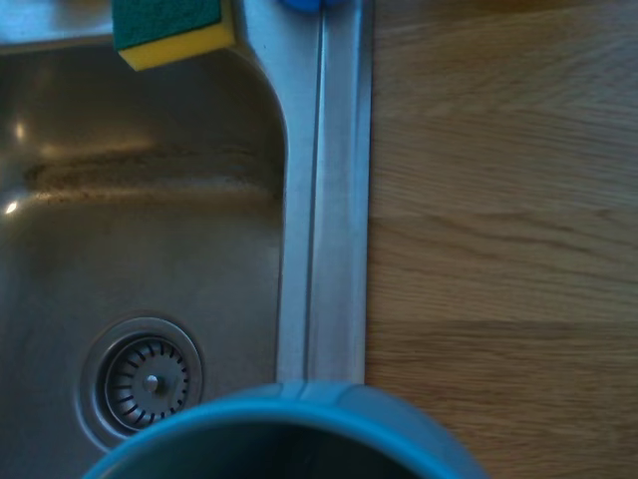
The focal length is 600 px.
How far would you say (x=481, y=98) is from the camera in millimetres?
315

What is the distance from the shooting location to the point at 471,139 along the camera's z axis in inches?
12.25

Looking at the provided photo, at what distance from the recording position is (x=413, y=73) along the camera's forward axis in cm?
32.7

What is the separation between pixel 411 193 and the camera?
312 mm

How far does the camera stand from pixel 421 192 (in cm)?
31.1

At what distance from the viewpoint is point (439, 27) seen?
1.083 feet

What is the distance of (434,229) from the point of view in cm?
30.5
